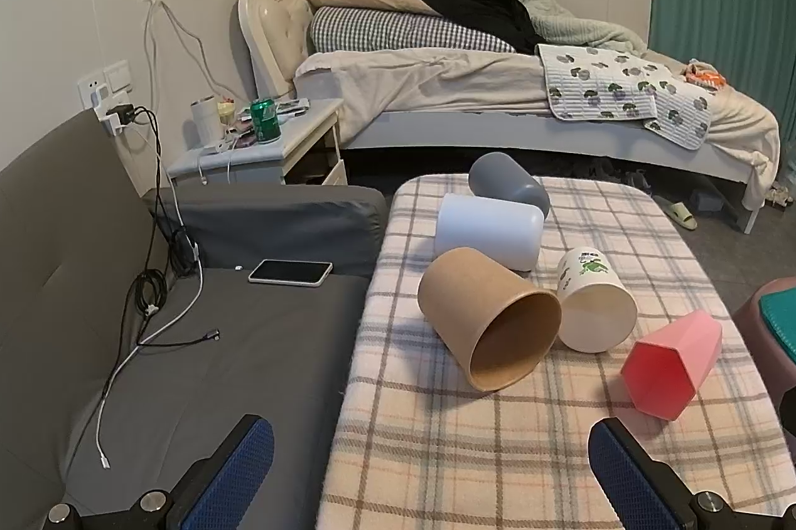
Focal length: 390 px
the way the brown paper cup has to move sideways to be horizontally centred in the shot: left.
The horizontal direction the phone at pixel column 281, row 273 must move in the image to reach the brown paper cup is right.
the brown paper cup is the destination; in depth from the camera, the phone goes closer
